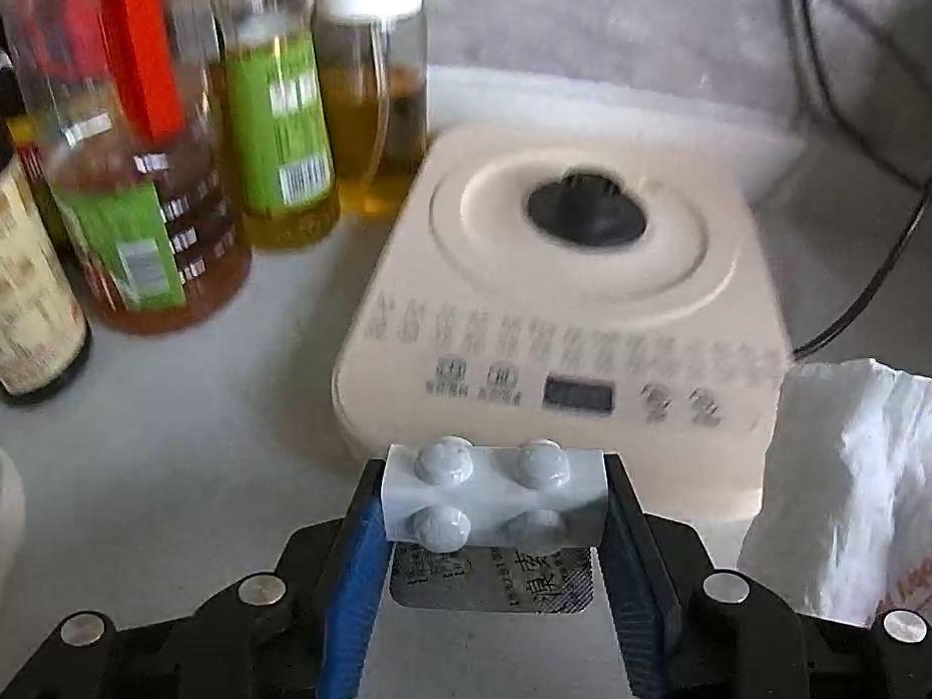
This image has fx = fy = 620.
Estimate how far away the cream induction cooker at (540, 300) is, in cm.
25.2
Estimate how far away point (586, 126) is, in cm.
34.0
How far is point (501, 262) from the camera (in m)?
0.26
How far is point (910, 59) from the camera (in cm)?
28.1
